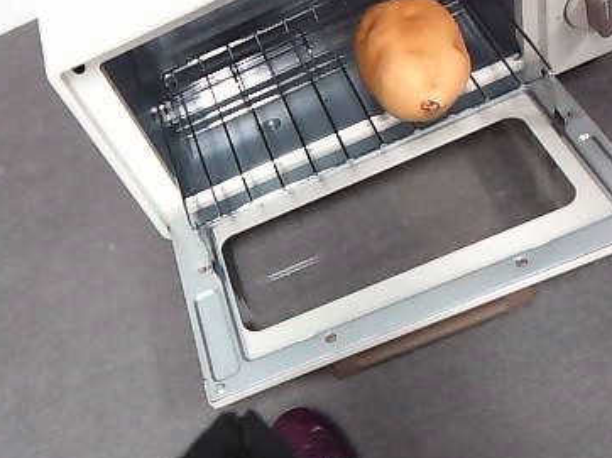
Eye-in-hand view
Is the camera closer to the table at (7,315) than to the potato at (411,54)? Write 1 for yes and 0 for no. Answer: 0
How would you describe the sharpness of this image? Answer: Slightly soft, but mostly clear
Compare the depth of the spot at (298,80) and the spot at (438,12). Which is farther? Answer: The spot at (298,80)
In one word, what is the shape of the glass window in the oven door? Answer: Rectangular
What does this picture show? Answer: A white toaster oven with its door open on a grey surface, with a rounded orange-brown object resting on its wire rack.
